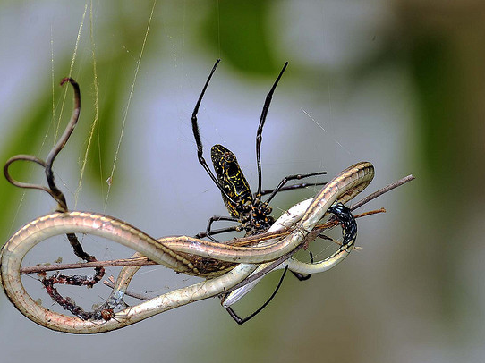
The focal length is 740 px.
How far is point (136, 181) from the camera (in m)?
0.443
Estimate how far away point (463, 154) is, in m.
0.444
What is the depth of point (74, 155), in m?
0.414
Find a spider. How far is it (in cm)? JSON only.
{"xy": [242, 193], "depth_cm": 36.4}
